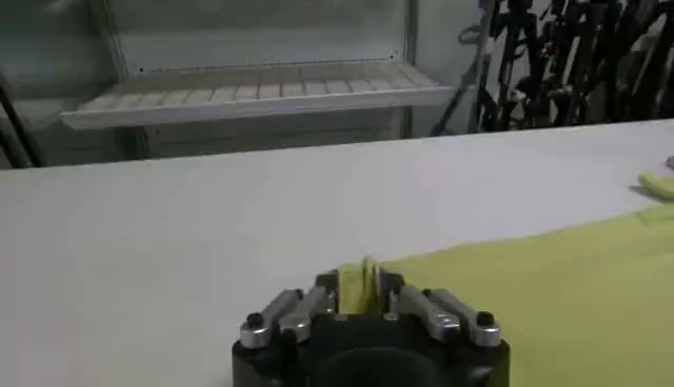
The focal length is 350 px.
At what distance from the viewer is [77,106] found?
2.676ft

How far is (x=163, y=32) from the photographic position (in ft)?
3.321

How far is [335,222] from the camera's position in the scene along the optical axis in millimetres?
285

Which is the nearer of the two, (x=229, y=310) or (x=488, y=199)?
(x=229, y=310)

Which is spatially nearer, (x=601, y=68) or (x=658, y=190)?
(x=658, y=190)

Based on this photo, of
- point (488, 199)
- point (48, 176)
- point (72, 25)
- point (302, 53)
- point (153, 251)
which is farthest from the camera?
point (302, 53)

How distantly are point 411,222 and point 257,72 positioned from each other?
90.8cm

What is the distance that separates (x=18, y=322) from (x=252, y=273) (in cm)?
13.6

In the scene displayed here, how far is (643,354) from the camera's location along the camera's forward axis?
0.183 m

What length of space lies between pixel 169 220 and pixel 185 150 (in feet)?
3.169

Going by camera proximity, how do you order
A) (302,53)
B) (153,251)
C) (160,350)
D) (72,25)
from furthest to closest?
(302,53)
(72,25)
(153,251)
(160,350)

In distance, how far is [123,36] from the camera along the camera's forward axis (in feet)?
3.285

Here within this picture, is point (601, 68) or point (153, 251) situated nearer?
point (153, 251)

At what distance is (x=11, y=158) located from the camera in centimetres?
68.3

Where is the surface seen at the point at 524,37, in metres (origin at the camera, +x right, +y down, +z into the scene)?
(0.502, -0.432, 0.926)

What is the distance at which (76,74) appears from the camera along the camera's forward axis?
85.5 cm

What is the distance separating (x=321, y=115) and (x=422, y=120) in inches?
14.88

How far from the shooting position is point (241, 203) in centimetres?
31.2

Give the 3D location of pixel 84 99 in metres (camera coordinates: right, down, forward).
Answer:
(-0.627, -0.245, 0.853)

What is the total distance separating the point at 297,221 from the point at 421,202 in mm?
111

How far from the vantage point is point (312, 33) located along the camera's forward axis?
1083mm

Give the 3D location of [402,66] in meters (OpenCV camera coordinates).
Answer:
(0.202, -0.411, 1.084)

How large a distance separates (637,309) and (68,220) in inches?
16.58
